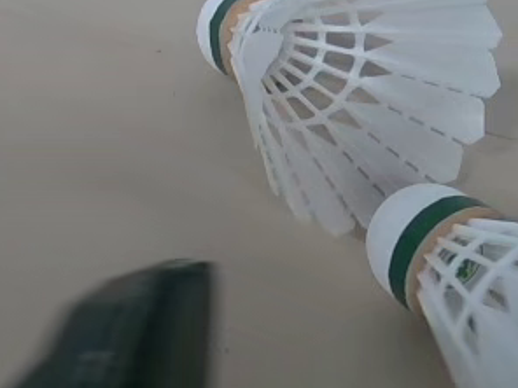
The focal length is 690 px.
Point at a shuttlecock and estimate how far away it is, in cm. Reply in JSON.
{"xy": [364, 74], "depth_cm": 16.0}
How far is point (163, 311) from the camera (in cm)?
7.6
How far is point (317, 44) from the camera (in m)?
0.16
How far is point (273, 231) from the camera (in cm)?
14.5
